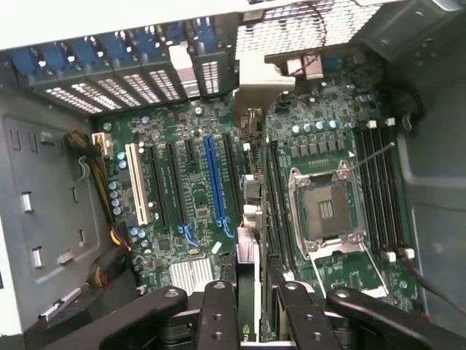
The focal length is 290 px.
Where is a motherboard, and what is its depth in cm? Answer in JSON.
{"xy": [190, 181], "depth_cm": 31.5}
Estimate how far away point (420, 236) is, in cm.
31.0
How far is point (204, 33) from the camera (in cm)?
19.5
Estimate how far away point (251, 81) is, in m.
0.115
